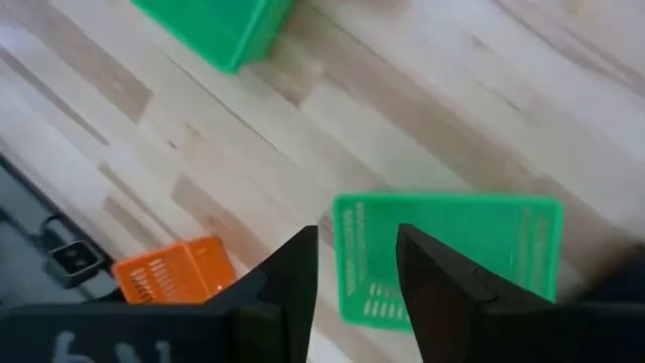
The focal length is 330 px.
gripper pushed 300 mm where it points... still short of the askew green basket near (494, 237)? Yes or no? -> No
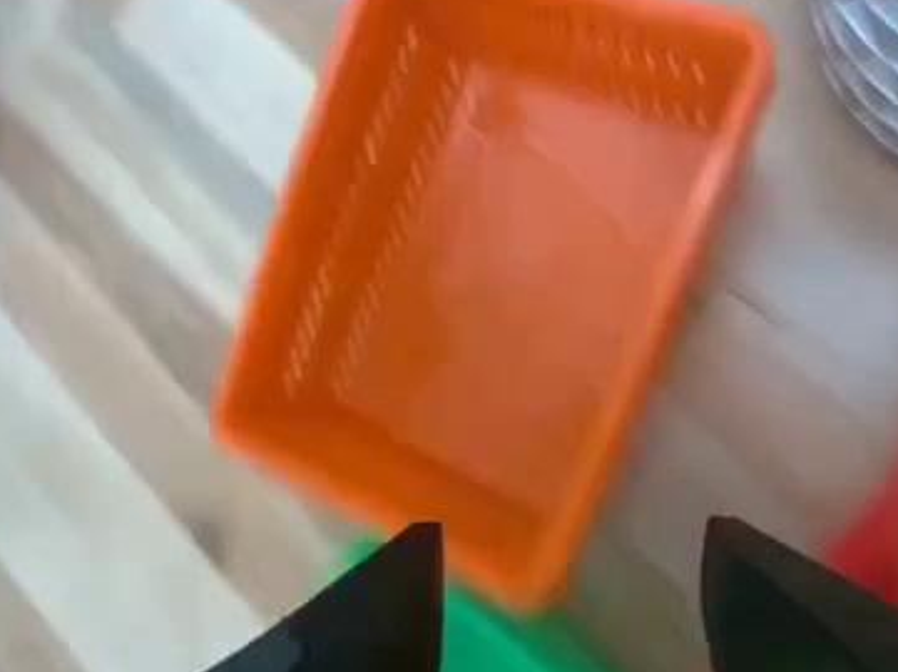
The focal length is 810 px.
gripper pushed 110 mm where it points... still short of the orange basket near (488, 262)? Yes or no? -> Yes
